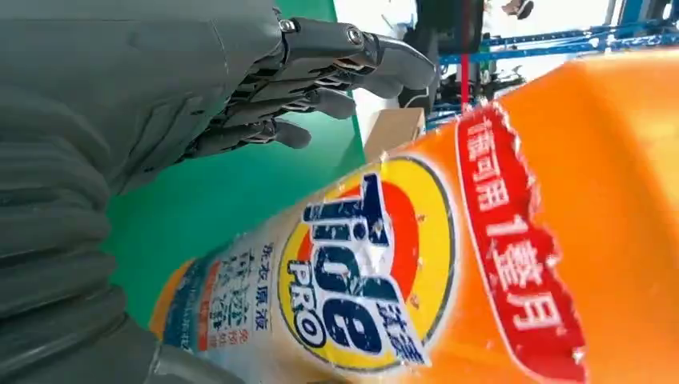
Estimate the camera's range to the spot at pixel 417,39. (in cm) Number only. 116.6
